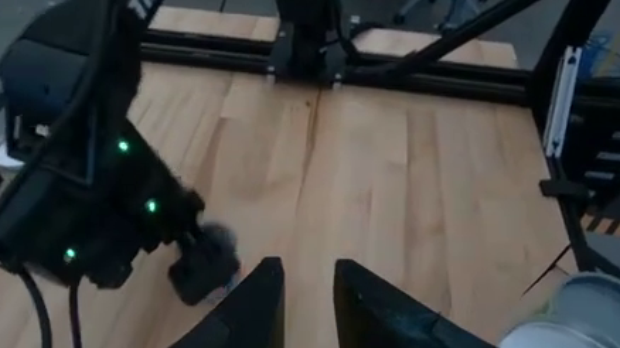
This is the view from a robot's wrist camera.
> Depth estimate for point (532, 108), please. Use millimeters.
~758 millimeters.
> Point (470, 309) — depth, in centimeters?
~50.6 centimeters.
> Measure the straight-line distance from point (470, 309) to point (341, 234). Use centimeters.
~16.6 centimeters.
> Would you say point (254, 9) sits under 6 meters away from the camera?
Yes.
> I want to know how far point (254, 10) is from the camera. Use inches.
~108.0 inches.
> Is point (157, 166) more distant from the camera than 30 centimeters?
Yes.
